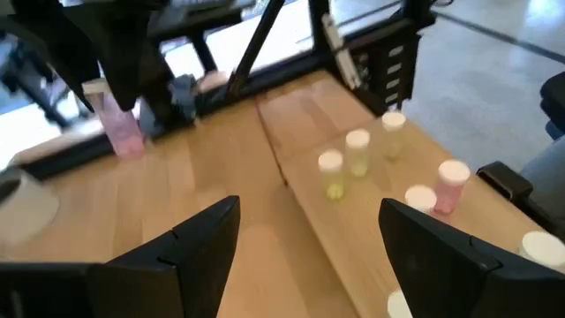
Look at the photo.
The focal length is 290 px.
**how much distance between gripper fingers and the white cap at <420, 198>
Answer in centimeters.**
Approximately 18.6 cm.

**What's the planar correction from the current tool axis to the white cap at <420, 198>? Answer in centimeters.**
Right by 11.2 cm; down by 6.3 cm.

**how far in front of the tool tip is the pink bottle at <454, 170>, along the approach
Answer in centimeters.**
Approximately 15.4 cm.

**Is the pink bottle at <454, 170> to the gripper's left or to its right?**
Right.

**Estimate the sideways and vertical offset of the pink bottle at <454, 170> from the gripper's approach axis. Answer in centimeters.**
Right by 14.9 cm; down by 4.4 cm.

